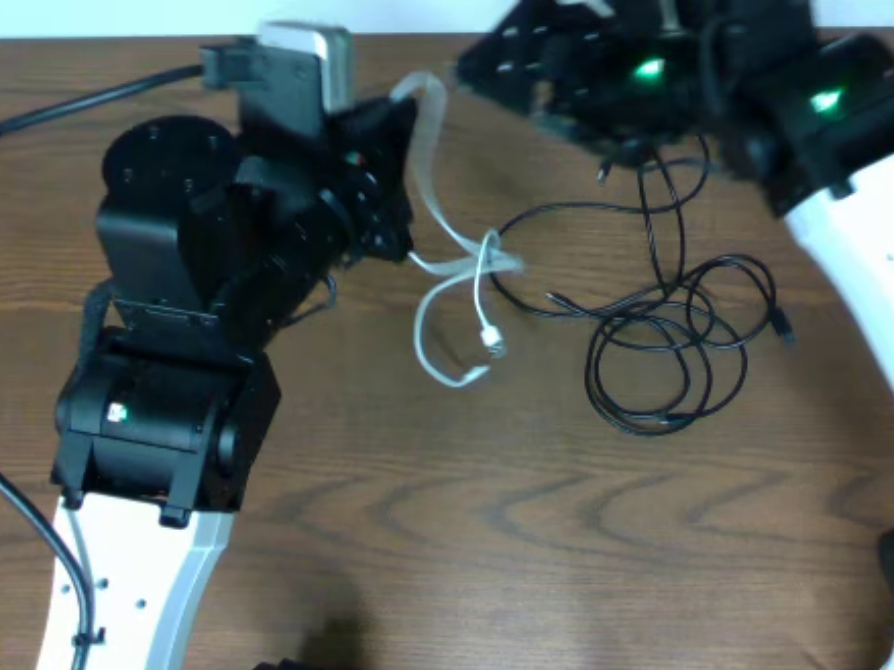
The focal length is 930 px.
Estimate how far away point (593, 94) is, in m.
0.555
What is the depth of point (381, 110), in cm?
53.4
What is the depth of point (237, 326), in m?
0.450
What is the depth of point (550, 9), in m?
0.544
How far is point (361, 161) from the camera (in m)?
0.484
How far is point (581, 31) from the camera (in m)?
0.538
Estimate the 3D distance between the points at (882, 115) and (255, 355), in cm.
31.5
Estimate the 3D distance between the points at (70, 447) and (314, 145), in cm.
19.9
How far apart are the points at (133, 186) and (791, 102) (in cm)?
29.5
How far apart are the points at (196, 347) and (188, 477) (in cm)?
6.7
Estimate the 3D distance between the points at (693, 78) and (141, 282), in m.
0.307
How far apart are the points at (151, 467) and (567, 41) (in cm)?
34.0
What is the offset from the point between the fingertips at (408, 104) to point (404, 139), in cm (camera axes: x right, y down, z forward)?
-0.1, 2.4, -1.0
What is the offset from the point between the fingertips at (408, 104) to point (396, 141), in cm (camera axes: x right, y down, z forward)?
-0.6, 2.5, -1.1
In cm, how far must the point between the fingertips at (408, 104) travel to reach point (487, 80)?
5.2
